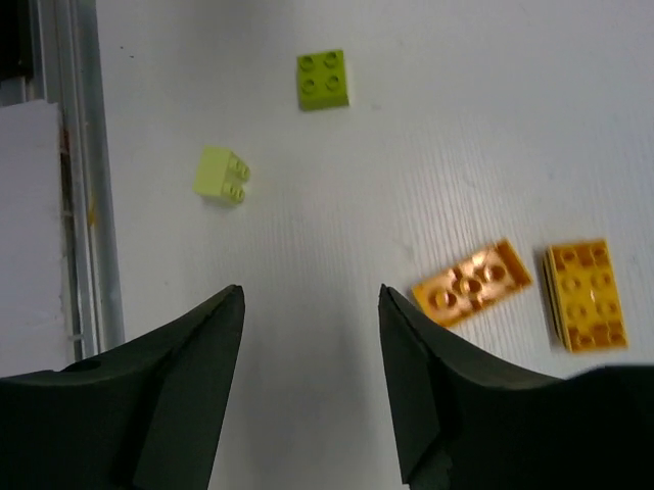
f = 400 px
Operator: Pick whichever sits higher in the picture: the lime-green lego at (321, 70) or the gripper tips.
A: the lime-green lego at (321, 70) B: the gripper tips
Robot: A
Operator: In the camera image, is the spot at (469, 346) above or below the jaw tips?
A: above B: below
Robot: B
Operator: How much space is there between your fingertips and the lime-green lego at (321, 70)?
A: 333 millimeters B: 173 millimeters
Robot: B
